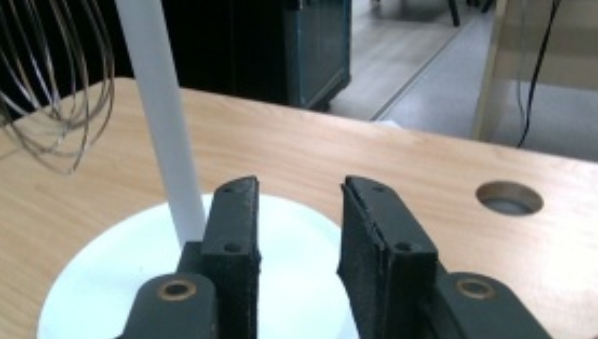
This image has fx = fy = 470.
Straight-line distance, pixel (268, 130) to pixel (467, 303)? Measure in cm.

Roughly 44.5 centimeters.

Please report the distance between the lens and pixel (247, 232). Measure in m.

Somewhere near 0.082 meters.

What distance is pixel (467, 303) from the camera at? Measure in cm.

6.9 centimeters.

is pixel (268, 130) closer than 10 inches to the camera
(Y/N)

N

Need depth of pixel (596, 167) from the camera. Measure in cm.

Estimated at 41.8 centimeters.

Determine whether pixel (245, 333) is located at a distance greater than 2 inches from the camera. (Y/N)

Y

